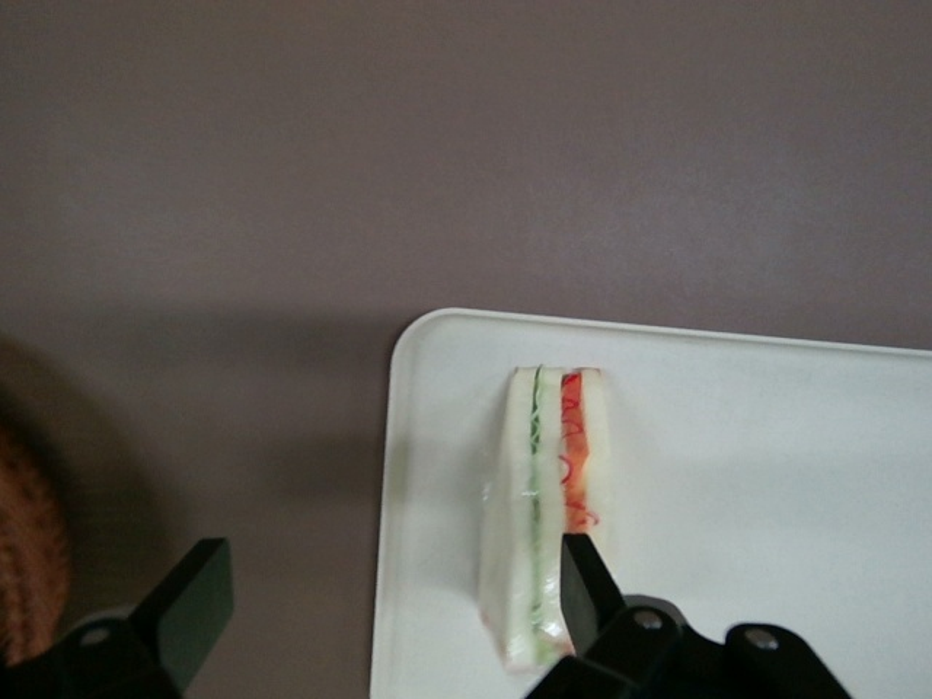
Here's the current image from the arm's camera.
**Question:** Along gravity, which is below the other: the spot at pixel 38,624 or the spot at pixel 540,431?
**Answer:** The spot at pixel 540,431.

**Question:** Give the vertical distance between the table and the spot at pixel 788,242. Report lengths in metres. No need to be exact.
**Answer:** About 0.00 m.

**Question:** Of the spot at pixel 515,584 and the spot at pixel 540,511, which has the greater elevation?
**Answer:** The spot at pixel 515,584.

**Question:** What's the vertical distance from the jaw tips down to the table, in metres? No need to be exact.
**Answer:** About 0.16 m.

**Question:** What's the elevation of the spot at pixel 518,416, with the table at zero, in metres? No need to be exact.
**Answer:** About 0.02 m.

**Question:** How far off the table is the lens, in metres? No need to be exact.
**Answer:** About 0.32 m.

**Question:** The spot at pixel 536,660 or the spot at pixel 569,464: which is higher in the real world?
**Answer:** The spot at pixel 536,660.

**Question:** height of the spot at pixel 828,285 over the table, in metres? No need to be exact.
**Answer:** About 0.00 m.

